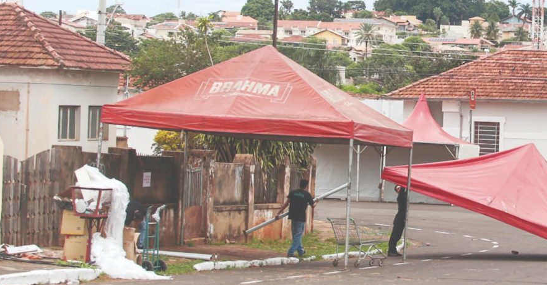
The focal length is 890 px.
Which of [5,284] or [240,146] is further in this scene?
[240,146]

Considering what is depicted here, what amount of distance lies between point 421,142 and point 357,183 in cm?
379

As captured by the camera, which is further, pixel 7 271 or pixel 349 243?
pixel 349 243

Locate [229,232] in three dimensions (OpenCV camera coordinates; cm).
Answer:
(-97, 199, 1966)

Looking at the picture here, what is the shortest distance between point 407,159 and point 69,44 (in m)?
20.8

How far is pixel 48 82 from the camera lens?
801 inches

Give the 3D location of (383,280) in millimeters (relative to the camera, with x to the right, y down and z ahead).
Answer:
(1773, 2229, 14395)

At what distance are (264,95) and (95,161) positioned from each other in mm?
3290

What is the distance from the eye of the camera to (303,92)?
53.1 ft

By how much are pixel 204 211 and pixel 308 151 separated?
6.59 metres

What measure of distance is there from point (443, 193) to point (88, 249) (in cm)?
873

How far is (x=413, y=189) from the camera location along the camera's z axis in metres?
19.8

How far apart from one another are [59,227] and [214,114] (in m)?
3.39

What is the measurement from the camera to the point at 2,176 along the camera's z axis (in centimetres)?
1425

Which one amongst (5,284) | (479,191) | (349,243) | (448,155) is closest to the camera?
(5,284)

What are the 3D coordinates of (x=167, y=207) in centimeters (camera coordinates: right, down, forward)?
(-211, 129, 1774)

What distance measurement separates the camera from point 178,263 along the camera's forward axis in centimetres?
1545

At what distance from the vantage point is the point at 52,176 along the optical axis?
15.5 metres

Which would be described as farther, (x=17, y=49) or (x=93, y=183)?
(x=17, y=49)

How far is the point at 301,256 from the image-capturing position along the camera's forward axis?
18225 mm

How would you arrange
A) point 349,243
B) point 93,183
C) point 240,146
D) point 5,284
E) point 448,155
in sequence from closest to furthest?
point 5,284
point 93,183
point 349,243
point 240,146
point 448,155

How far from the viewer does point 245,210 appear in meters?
20.3

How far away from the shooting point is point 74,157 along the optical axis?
16.0m
